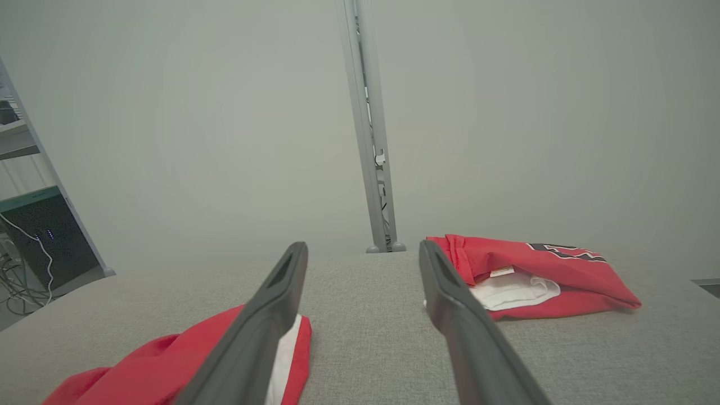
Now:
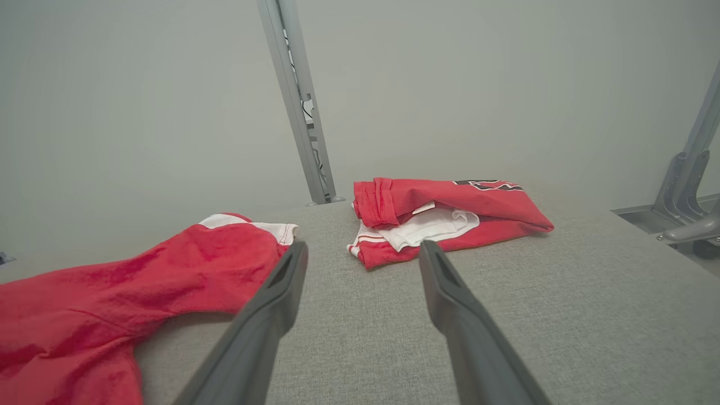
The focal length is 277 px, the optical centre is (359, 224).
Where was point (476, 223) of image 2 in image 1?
[556, 291]
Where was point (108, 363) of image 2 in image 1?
hidden
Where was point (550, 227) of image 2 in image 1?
[637, 304]
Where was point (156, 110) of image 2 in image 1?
[250, 156]
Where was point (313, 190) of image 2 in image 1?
[376, 234]
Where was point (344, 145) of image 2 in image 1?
[409, 194]
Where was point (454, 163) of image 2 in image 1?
[520, 217]
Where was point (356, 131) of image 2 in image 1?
[422, 182]
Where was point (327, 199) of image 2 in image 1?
[387, 241]
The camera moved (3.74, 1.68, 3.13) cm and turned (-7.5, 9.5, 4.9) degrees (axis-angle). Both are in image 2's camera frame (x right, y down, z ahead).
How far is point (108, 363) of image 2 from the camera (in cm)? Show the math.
In image 1: hidden, so can't triangulate
Depth ~ 19.1 cm
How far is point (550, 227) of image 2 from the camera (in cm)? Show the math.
In image 1: (637, 304)
Lens distortion: too large to triangulate
Depth ~ 28.1 cm
